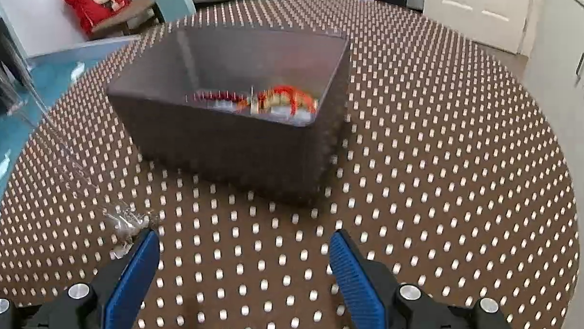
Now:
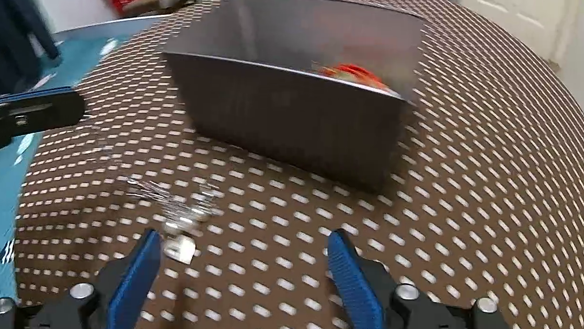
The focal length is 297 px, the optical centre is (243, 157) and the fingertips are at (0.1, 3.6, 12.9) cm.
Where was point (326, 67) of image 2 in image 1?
[263, 91]
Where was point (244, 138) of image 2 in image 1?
[185, 163]
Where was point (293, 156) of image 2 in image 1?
[230, 177]
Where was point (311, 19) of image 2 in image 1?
[247, 48]
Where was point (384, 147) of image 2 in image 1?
[305, 166]
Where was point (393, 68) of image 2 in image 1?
[323, 88]
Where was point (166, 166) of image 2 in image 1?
[123, 191]
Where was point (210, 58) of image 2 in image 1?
[143, 97]
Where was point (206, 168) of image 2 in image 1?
[156, 191]
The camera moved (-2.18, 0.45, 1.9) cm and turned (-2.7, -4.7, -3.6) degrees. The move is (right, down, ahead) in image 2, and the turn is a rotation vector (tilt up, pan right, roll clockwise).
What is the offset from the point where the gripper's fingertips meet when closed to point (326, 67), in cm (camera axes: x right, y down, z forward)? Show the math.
Same point in image 1: (263, 91)
Lens distortion: too large to triangulate
Depth ≈ 21.7 cm
Right of the camera ≈ 6.5 cm
Down from the camera ≈ -7.0 cm
From the fingertips = (right, down, depth) - fingertips = (6.5, -7.0, 21.7) - (0.1, 3.6, 12.9) = (6.4, -10.6, 8.8) cm
Between the fingers? no
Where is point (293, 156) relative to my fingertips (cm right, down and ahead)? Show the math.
Same point in image 1: (230, 177)
Lens distortion: small
With the camera's turn undone = (230, 177) rotated by (2.7, 4.7, 3.6) degrees = (254, 163)
Disparity in x = 254 - 293 = -39 px
Pixels from centre = 254 - 243 = 11 px
Depth = (focal length · move right - pixels from centre · move ahead) / disparity = (297 · (-2.18) - 11 · 1.9) / (-39) = (-647.46 - 20.9) / (-39) = -668.36 / (-39) = 17.1 cm
Right of the camera = (x - centre x) · depth / focal length = (293 - 243) · 17.1 / 297 = 2.9 cm
Down from the camera = (y - centre y) · depth / focal length = (156 - 157) · 17.1 / 297 = -0.1 cm
From the fingertips = (right, down, depth) - fingertips = (2.9, -0.1, 17.1) - (0.1, 3.6, 12.9) = (2.8, -3.7, 4.2) cm
Between the fingers? no
